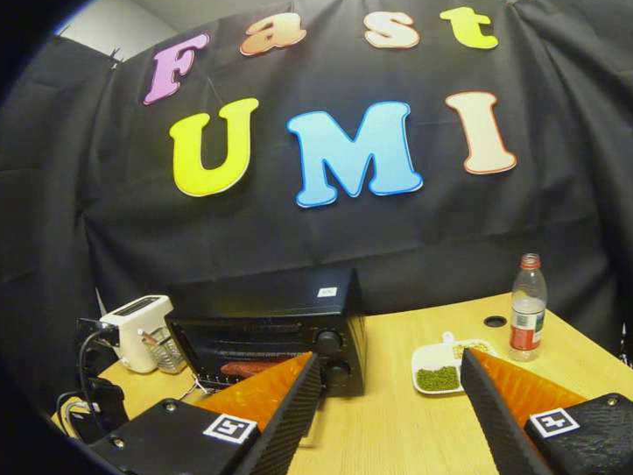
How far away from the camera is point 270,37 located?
73.6 cm

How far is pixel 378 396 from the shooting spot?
1.266 ft

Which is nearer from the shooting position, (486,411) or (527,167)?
(486,411)

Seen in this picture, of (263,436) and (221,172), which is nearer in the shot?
(263,436)

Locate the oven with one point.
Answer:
(274, 334)

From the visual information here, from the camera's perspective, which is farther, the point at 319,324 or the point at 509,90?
the point at 509,90

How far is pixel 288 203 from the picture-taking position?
758mm

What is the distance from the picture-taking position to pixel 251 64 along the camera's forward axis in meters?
0.754

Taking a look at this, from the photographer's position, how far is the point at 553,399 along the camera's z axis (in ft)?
0.194

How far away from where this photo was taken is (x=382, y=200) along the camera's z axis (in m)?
0.698

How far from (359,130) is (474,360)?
70.5 cm

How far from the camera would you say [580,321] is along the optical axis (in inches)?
21.17

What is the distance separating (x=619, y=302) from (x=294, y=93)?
1.210 metres

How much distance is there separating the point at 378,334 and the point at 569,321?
0.604 meters

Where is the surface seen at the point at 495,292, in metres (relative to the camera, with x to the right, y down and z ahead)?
(0.475, 0.173, 0.640)

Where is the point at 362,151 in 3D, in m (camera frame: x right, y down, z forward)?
(0.110, -0.254, 0.697)

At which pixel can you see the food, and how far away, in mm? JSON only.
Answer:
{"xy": [246, 367], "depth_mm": 428}

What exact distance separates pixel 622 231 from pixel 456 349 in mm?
606

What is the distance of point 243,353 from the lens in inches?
19.97
